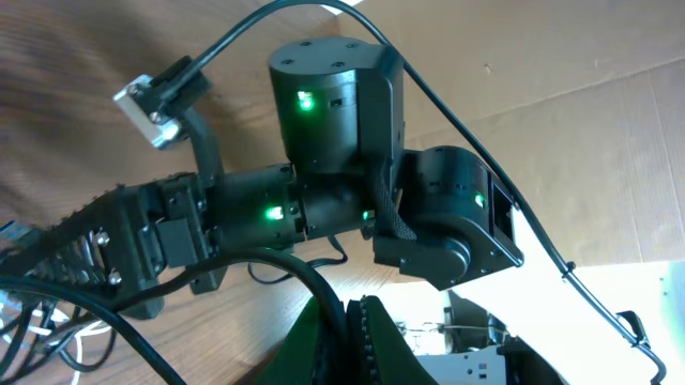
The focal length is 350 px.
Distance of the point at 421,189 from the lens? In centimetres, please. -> 21.4 cm
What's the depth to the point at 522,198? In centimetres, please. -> 24.9 cm
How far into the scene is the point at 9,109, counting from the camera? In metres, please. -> 0.330 m
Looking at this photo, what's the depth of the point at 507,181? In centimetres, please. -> 24.8 cm
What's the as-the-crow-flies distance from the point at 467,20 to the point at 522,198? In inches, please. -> 29.4 in
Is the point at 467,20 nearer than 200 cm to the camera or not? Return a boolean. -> true
